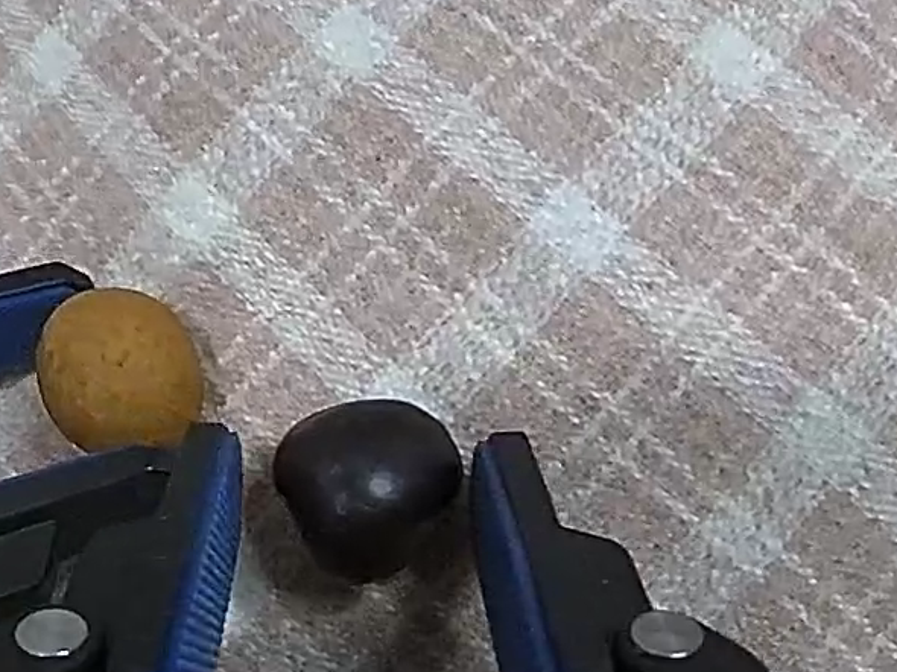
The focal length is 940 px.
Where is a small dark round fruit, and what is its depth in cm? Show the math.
Pixel: (368, 470)
Edges: (297, 522), (453, 440)
Apparent size = sqrt((453 - 297)^2 + (522 - 440)^2) = 176 px
Physical size: about 2.4 cm
Depth = focal length * physical size / apparent size = 940 * 2.4 / 176 = 12.8 cm
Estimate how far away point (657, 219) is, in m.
0.135
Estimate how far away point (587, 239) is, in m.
0.137
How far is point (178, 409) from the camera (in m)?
0.134
